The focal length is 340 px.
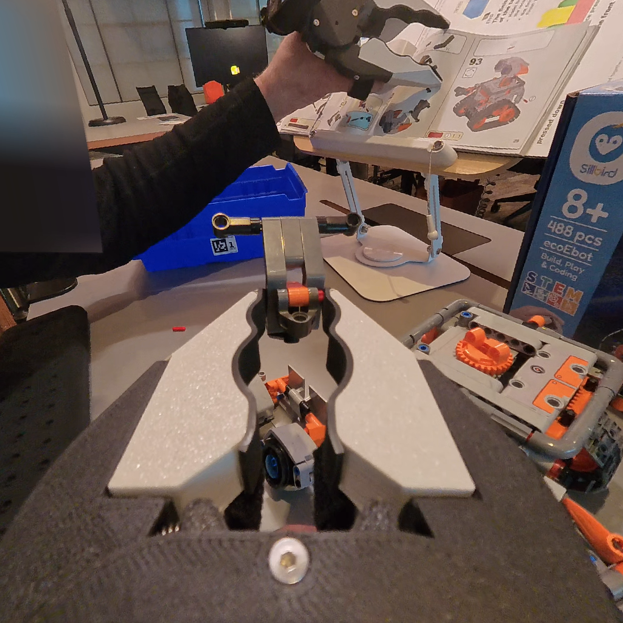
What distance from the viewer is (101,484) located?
0.196ft

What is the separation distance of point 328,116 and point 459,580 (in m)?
0.550

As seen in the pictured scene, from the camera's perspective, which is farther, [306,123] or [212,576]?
[306,123]

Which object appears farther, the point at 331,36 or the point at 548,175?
the point at 331,36

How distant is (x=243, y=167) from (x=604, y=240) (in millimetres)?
367

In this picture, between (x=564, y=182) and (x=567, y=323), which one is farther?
(x=567, y=323)

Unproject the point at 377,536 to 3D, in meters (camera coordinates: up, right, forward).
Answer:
(-0.034, 0.010, 0.052)

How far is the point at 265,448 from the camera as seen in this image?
0.240 metres

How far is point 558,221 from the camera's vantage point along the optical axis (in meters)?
0.288

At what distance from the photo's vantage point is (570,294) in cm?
29.8

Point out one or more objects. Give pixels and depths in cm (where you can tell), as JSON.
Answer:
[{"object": "table", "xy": [132, 336], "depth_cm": 41.5}, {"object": "black axle", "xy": [238, 222], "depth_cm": 14.2}, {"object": "grey-and-orange brick sub-assembly", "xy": [291, 269]}, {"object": "blue kit box", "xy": [592, 203], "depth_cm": 26.4}, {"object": "white stand", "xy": [384, 148], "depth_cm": 41.1}, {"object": "tiny red pin", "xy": [178, 329], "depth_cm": 42.0}]

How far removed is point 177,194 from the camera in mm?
404

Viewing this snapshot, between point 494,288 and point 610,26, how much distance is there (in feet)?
0.854

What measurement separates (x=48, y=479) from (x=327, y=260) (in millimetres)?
508

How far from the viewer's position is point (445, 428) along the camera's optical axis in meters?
0.076

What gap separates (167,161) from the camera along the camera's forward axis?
0.391m

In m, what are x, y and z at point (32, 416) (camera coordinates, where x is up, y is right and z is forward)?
(-0.095, -0.251, 0.290)

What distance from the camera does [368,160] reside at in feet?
1.464
